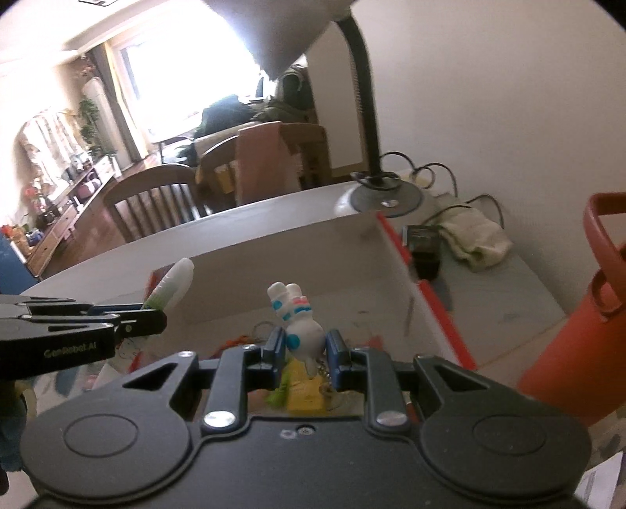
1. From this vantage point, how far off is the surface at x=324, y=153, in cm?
93.4 centimeters
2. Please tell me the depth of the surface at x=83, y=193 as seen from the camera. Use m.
2.793 meters
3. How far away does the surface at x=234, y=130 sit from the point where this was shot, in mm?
1647 millimeters
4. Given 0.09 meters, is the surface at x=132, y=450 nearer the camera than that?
yep
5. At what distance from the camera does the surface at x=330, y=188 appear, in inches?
22.6 inches
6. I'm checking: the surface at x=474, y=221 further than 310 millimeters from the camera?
yep
